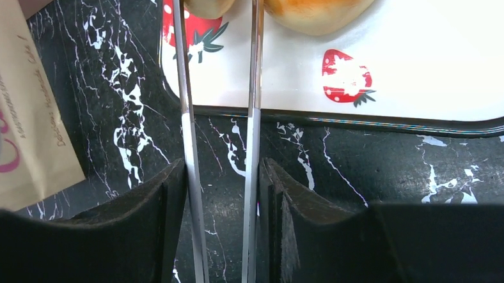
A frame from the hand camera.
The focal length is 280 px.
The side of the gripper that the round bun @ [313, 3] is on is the right.
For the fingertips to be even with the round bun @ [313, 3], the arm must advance 2.8 inches.
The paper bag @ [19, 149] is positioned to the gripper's left.
